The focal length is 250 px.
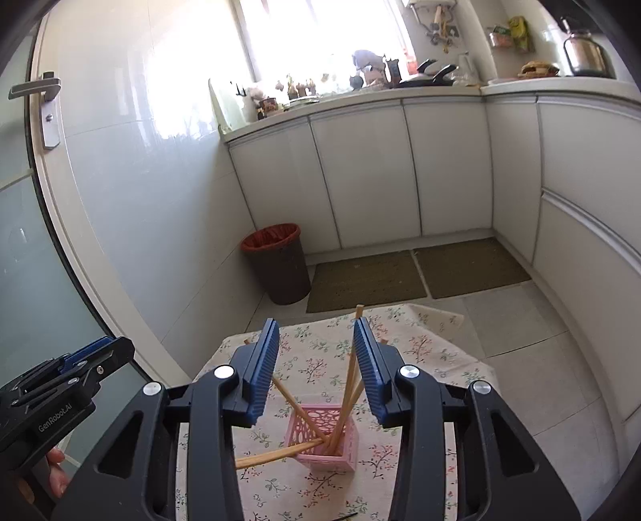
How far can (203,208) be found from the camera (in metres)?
0.83

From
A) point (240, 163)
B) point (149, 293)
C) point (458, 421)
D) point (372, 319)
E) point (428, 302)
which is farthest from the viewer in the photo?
point (240, 163)

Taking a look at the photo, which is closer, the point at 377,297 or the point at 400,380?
the point at 400,380

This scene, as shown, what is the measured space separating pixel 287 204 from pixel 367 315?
30.44 inches

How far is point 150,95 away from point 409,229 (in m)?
1.22

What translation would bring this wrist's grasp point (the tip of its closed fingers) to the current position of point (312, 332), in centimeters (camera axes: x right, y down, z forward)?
(-0.9, 10.8, 38.8)

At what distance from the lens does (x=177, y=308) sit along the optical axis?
649mm

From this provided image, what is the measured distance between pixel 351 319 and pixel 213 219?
0.67 metres

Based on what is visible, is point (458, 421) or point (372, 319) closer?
point (458, 421)

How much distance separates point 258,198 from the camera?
1.14 m

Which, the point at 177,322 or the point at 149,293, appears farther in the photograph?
the point at 177,322

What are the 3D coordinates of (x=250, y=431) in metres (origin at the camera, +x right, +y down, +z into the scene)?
(-0.115, 0.290, 0.348)

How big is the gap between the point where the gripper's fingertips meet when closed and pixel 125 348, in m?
0.14

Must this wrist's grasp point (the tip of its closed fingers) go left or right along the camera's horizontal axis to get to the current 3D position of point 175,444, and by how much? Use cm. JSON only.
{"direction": "left", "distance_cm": 5.1}

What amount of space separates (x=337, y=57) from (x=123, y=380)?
187.2 cm

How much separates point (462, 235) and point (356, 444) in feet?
3.77

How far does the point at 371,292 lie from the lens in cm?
101.3

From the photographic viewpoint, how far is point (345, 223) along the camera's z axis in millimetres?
1153

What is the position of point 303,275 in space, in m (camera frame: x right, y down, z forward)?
(-0.055, 0.048, 1.089)

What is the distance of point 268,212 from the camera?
117.0cm

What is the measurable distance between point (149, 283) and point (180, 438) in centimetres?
40.5

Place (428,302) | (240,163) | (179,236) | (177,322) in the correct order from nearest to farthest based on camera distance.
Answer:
(177,322)
(179,236)
(428,302)
(240,163)

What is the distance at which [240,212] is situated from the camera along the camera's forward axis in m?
1.10

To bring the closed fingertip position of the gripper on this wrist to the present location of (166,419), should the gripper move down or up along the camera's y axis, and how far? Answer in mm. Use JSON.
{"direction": "down", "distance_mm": 18}

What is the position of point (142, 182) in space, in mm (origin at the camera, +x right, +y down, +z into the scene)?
(-494, -235, 544)

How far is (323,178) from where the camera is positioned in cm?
104.7

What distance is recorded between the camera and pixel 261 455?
0.19 metres
